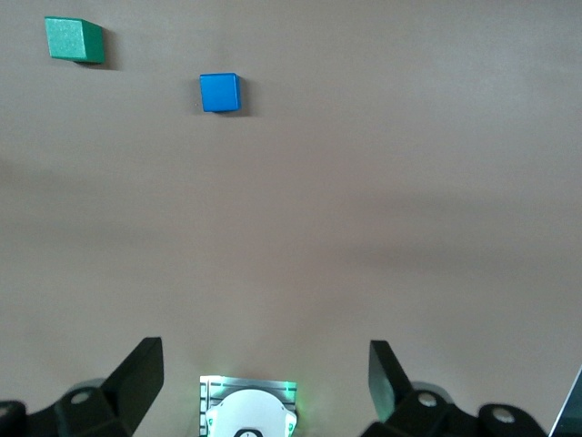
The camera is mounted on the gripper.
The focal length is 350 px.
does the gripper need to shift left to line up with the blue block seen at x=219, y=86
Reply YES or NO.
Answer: YES
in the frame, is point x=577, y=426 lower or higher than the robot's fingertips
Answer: Point x=577, y=426 is lower in the frame.
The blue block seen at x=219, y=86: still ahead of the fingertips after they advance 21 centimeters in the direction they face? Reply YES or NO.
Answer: YES
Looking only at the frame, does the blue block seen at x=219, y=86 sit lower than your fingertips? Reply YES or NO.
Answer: NO.
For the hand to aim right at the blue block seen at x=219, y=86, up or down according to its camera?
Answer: Up, in the camera frame.
